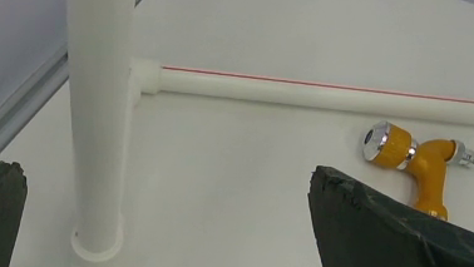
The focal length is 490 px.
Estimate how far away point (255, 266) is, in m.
0.37
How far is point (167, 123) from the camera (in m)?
0.45
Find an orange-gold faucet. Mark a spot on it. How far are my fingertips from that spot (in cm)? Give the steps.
Where the fingertips would meet: pixel (165, 178), depth ~ 14.9 cm
Orange-gold faucet: pixel (389, 146), depth ~ 42.1 cm
Ahead = object depth - fingertip depth = 42.1 - 14.9 = 27.2 cm
Right of the fingertips ~ 18.6 cm
Down from the fingertips ~ 0.6 cm
Straight-line distance = sqrt(ahead**2 + right**2 + down**2) = sqrt(27.2**2 + 18.6**2 + 0.6**2) = 33.0 cm
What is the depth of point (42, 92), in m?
0.51
